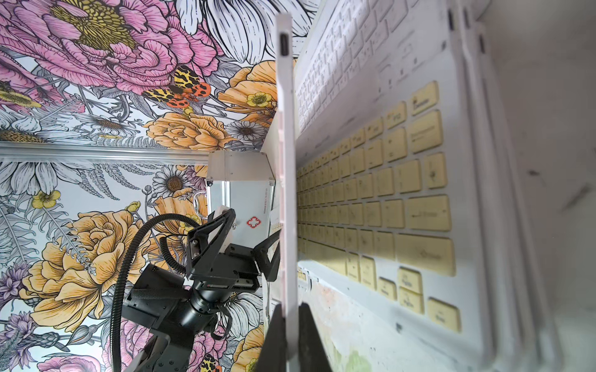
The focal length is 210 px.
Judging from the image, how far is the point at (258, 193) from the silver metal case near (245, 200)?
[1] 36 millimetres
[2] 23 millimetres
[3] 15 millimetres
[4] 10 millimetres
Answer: [1]
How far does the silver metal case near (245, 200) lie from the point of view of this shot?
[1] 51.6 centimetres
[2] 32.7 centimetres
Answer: [1]
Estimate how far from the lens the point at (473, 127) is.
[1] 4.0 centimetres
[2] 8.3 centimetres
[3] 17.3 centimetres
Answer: [2]
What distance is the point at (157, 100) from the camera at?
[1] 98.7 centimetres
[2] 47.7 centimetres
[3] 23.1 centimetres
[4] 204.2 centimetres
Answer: [2]
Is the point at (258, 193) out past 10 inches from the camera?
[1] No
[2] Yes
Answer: [2]
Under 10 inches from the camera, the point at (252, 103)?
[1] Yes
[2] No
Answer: [2]
